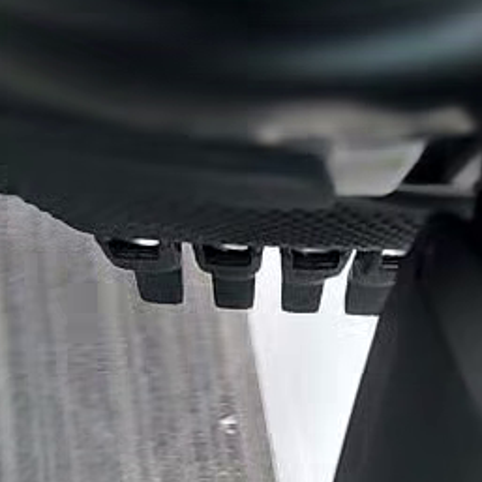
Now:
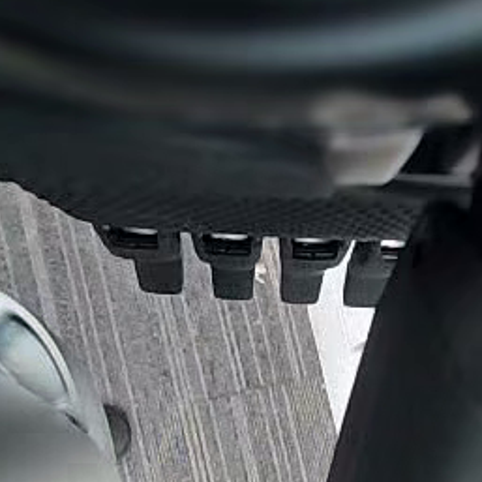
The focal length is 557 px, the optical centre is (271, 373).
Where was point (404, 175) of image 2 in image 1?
on the gripper
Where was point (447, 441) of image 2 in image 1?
on the gripper
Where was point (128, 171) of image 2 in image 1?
on the gripper
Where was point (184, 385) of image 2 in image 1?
out of view
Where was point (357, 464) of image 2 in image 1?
on the gripper
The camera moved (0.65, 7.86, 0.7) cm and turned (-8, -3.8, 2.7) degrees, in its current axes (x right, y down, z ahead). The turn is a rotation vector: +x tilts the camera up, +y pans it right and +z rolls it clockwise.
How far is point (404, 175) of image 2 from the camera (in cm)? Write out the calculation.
In image 1: it moves with the camera, so can't triangulate
Depth by eye ~ 6.0 cm
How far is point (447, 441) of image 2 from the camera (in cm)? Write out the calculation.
In image 1: it moves with the camera, so can't triangulate
Depth by eye ~ 4.5 cm
